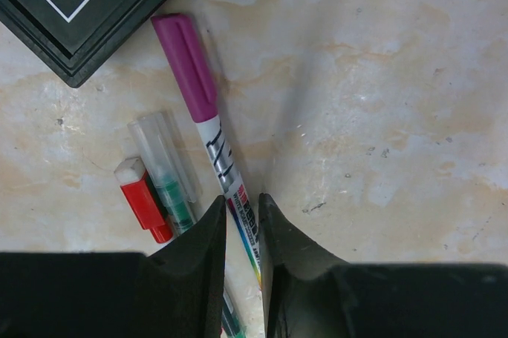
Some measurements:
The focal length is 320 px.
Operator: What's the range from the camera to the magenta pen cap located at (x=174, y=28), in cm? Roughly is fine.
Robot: 11
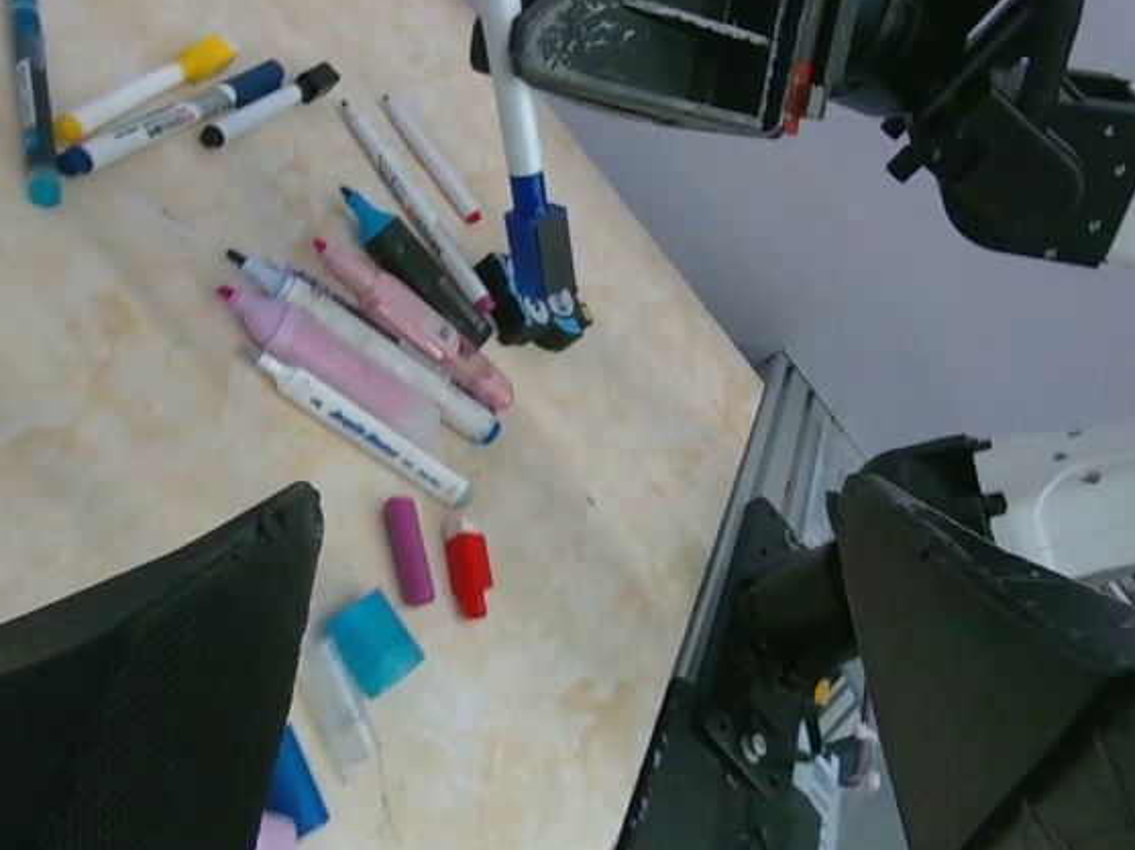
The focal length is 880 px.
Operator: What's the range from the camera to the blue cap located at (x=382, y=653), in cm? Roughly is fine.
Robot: 30
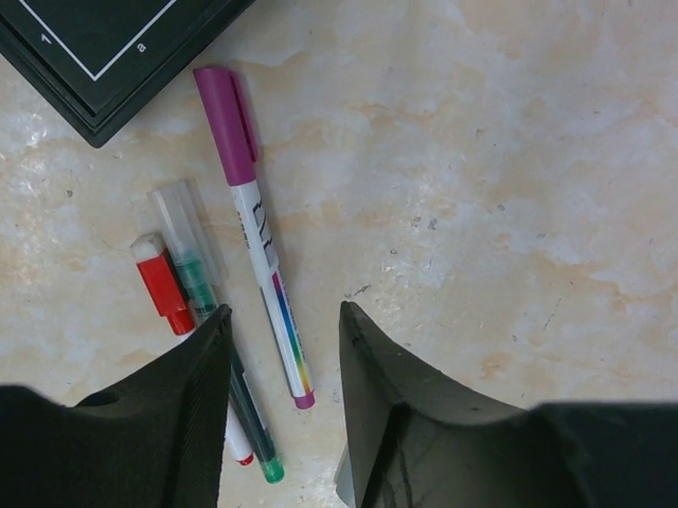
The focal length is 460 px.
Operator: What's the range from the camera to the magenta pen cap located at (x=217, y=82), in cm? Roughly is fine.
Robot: 16
